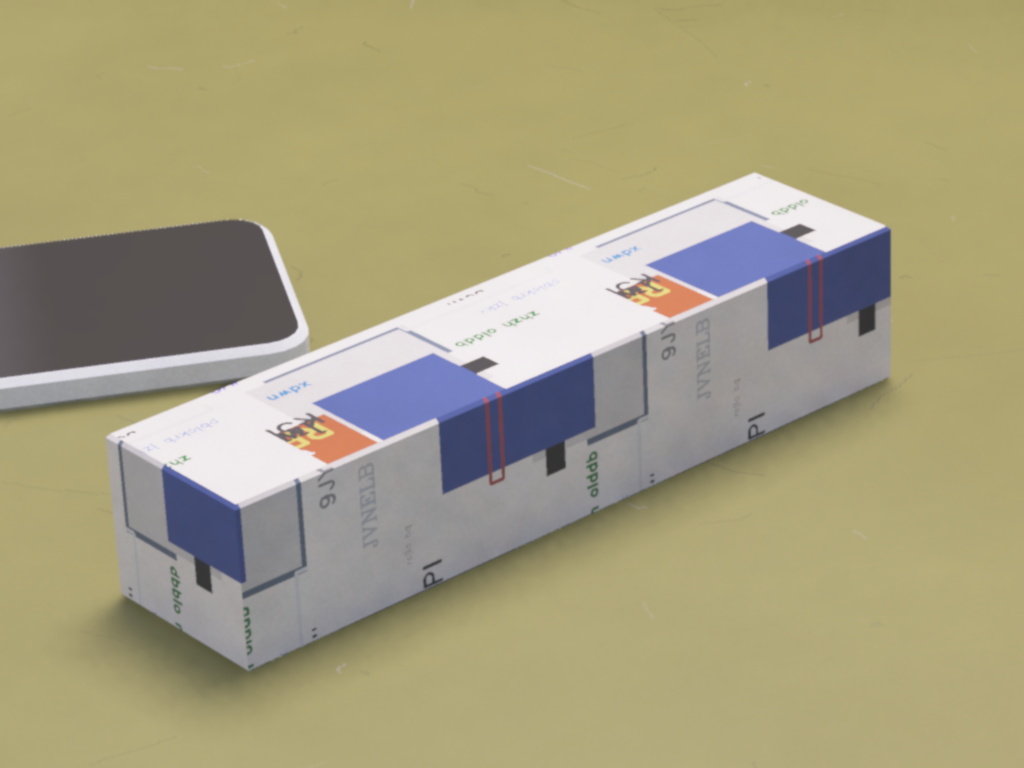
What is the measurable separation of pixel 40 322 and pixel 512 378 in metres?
0.147

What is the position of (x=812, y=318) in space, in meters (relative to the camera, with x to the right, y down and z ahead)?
(0.065, -0.014, 0.835)

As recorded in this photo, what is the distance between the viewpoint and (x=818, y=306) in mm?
835

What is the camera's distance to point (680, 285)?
32.29 inches

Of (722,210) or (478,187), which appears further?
(478,187)

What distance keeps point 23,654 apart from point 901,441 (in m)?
0.196

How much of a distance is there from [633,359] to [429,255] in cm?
13.5

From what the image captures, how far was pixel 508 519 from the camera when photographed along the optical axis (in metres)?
0.793

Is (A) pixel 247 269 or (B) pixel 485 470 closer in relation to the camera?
(B) pixel 485 470

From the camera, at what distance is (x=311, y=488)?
0.753 m

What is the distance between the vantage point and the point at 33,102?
1022 mm

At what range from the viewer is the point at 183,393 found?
86.7 centimetres

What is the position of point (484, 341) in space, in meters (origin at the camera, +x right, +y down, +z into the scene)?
(-0.006, -0.009, 0.800)

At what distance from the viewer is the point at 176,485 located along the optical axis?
75.5cm

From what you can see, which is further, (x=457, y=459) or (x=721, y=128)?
(x=721, y=128)

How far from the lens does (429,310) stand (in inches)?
32.06

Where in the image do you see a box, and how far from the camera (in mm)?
(495, 416), 780 mm

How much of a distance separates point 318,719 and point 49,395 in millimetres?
150
